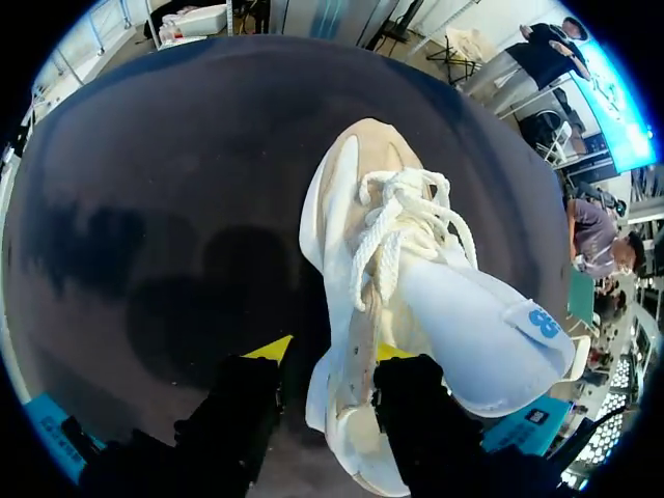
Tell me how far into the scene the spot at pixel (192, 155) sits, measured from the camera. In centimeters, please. 16.3cm
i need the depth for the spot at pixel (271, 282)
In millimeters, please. 174mm
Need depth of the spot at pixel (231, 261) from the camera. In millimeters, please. 168mm
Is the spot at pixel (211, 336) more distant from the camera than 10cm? Yes
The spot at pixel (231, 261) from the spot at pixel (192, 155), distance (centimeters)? 11.2cm
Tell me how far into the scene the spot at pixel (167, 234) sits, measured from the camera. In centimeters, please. 15.5cm
